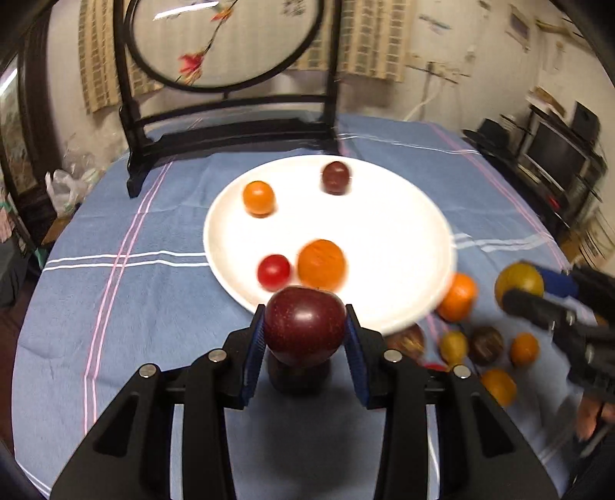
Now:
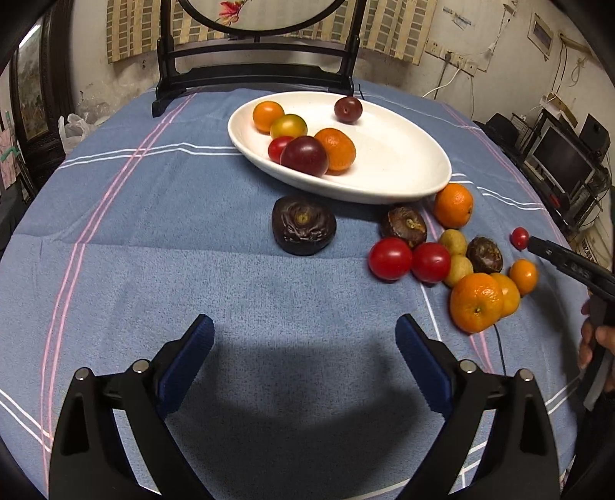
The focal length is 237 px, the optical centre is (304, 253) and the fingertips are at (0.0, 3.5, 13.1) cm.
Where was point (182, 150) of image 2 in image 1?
[162, 263]
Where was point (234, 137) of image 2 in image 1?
[211, 256]
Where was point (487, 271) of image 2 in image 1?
[486, 364]
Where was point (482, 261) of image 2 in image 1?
[482, 354]
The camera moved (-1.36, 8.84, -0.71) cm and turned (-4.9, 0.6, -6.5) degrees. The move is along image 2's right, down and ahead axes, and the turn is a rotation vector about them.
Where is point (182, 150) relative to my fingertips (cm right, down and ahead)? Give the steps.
Match in image 1: (162, 263)
Lens distortion: too large to triangulate
Depth ≈ 22.3 cm
Right of the camera ≈ -13.8 cm
Down from the camera ≈ -11.5 cm
From the fingertips = (right, down, depth) - fingertips = (-13.8, -11.5, 22.3) - (0.0, 3.5, 13.1) = (-13.8, -15.0, 9.2) cm
Between the fingers? no
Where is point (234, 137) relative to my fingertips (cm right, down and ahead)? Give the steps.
Match in image 1: (211, 256)
Lens distortion: too large to triangulate
Depth ≈ 19.0 cm
Right of the camera ≈ -6.3 cm
Down from the camera ≈ -10.5 cm
From the fingertips = (right, down, depth) - fingertips = (-6.3, -10.5, 19.0) - (0.0, 3.5, 13.1) = (-6.3, -14.0, 5.9) cm
Between the fingers? no
